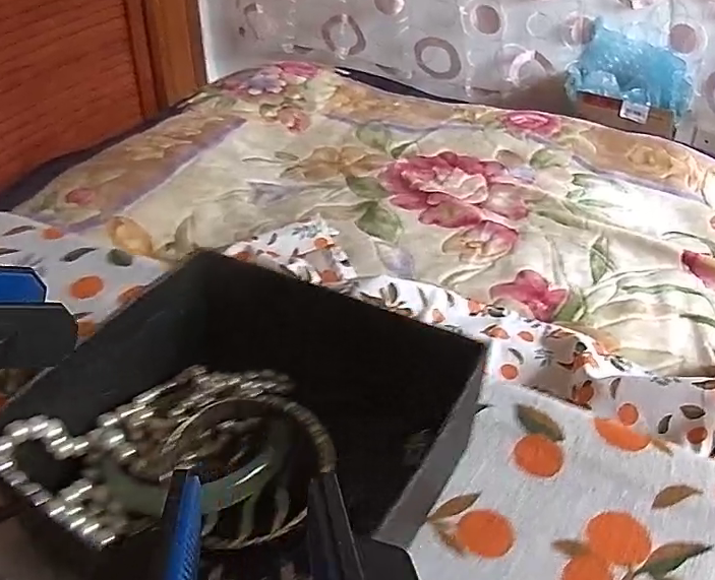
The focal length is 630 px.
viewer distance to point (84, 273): 34 centimetres.
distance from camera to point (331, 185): 104 centimetres.
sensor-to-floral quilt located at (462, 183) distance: 105 centimetres.
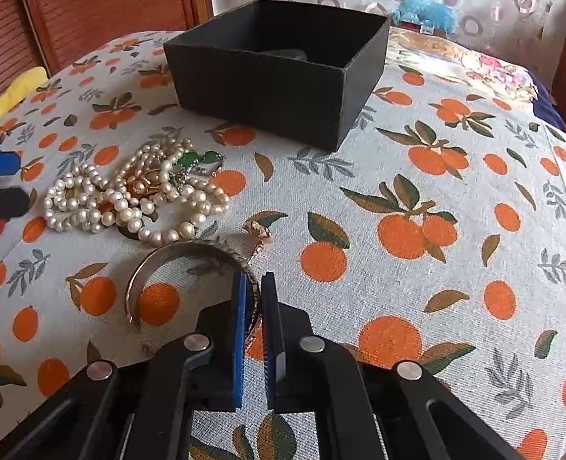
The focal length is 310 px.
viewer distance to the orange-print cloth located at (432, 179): 17 centimetres.
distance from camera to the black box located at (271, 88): 17 centimetres.
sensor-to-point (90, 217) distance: 15 centimetres.
